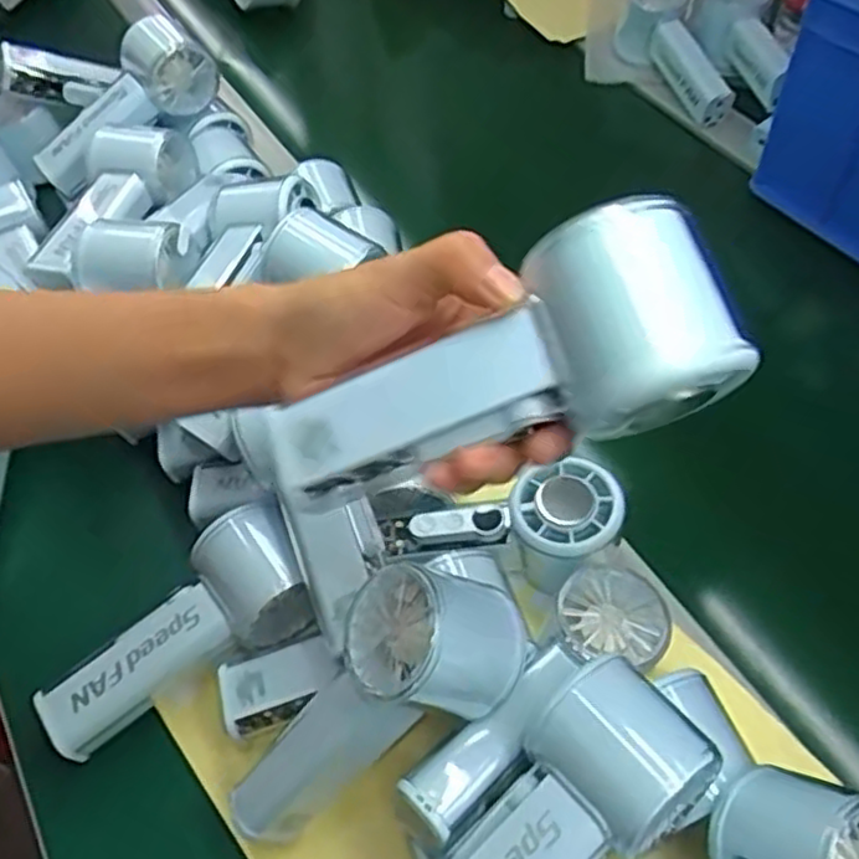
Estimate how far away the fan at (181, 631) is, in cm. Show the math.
Edge pixels: (34, 709), (294, 555)
Real size: about 15.9 cm
Apparent size = sqrt((294 - 34)^2 + (709 - 555)^2) = 302 px
Focal length: about 820 px
Distance from the camera = focal length * real size / apparent size = 820 * 15.9 / 302 = 43.2 cm
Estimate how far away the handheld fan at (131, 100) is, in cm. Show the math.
Edge pixels: (50, 184), (194, 40)
Real size: about 15.4 cm
Apparent size = sqrt((194 - 50)^2 + (184 - 40)^2) = 204 px
Distance from the camera = focal length * real size / apparent size = 820 * 15.4 / 204 = 61.9 cm
